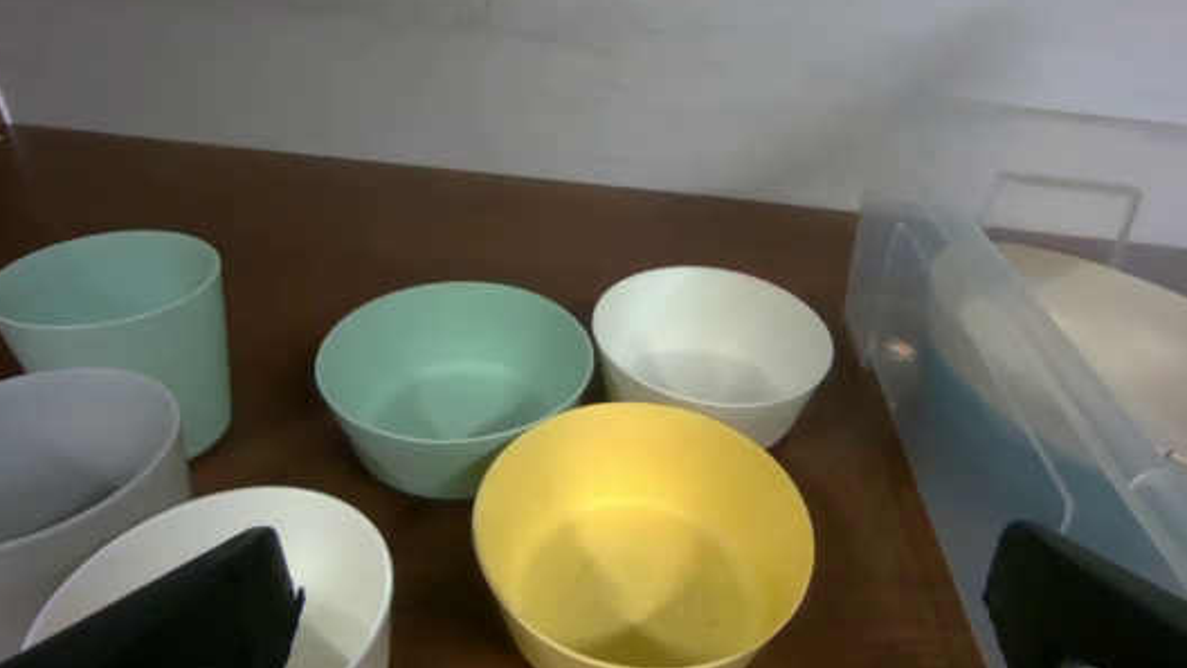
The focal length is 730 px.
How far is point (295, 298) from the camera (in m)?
0.434
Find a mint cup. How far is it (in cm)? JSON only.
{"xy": [104, 302], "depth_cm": 31.2}
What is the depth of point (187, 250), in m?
0.315
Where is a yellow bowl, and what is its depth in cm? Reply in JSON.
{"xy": [639, 513], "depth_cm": 30.7}
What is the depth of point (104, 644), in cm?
6.4
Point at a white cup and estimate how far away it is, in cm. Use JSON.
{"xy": [55, 446], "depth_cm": 23.9}
